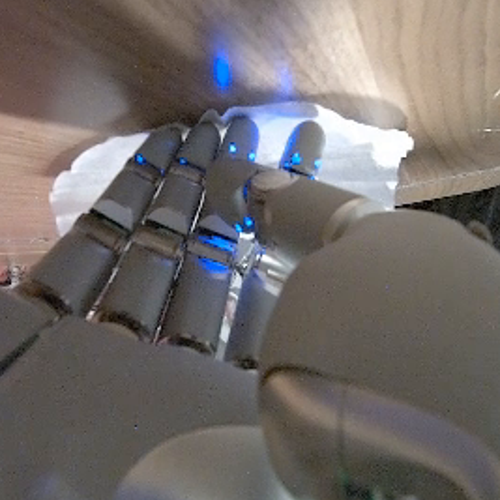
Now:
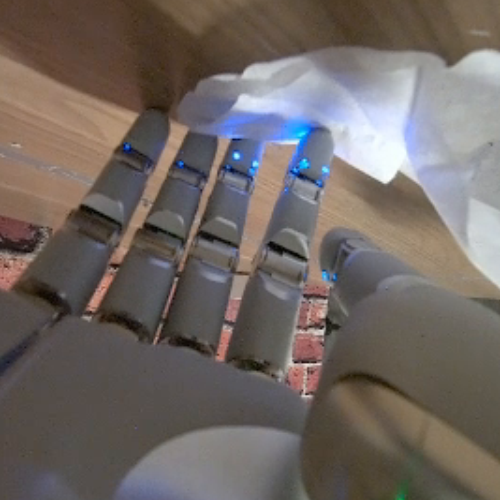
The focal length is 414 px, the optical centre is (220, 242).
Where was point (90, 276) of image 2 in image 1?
on the gripper
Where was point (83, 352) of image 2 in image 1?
on the gripper
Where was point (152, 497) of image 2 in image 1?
moved
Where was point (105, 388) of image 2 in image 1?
on the gripper
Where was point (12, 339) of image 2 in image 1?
on the gripper
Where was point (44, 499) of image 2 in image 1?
on the gripper
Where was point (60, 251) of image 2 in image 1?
on the gripper
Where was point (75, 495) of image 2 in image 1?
on the gripper
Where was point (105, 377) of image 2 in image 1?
on the gripper
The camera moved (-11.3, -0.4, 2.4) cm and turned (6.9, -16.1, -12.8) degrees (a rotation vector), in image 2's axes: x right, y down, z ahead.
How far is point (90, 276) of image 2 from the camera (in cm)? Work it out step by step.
Same point in image 1: it moves with the camera, so can't triangulate
Estimated depth ≈ 10.1 cm
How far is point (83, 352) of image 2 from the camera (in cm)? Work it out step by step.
Same point in image 1: it moves with the camera, so can't triangulate
Estimated depth ≈ 6.7 cm
